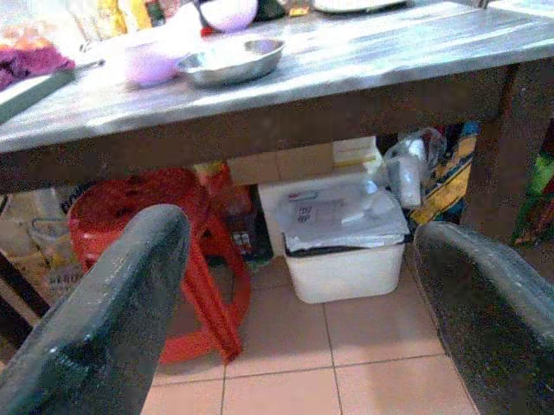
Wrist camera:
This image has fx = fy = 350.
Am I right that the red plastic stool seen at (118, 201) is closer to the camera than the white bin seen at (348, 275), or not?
yes
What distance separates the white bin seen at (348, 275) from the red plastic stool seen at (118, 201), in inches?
About 24.0 in.
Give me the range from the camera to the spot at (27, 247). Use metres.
The spot at (27, 247) sits about 1.064 m away.
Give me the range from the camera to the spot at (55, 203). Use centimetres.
Estimated at 108.8 cm.
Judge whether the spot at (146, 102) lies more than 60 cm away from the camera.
no
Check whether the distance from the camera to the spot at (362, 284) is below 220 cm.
yes
